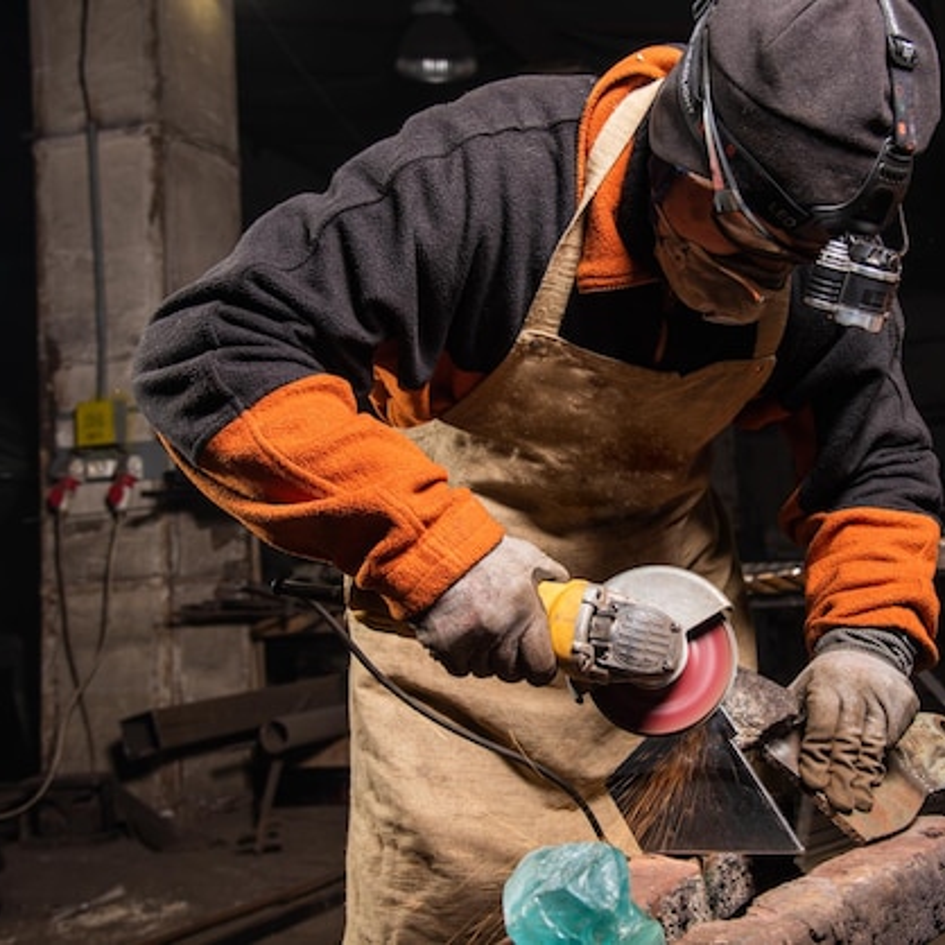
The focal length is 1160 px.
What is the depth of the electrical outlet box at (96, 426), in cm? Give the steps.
Edges: (73, 423), (126, 423)
True size: about 25.4 cm
Apparent size = 126 - 73 = 53 px
Distance from the camera = focal length * true size / apparent size = 1160 * 25.4 / 53 = 555.9 cm
